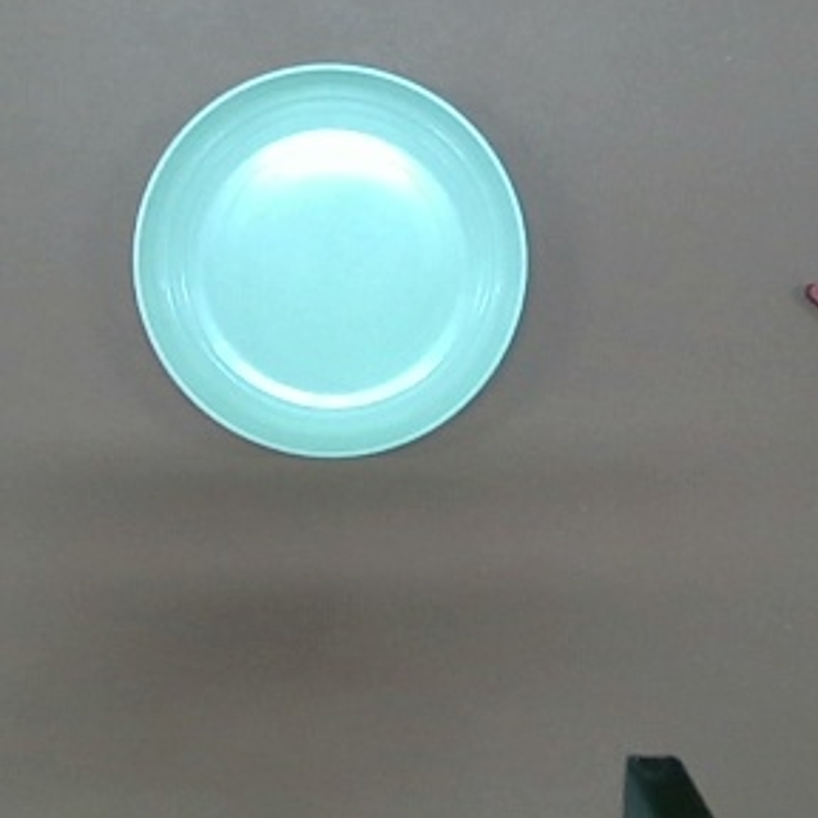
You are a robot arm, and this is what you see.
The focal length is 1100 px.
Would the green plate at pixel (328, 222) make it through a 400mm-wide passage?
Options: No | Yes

Yes

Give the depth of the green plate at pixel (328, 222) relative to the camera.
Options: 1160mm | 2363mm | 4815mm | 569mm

569mm

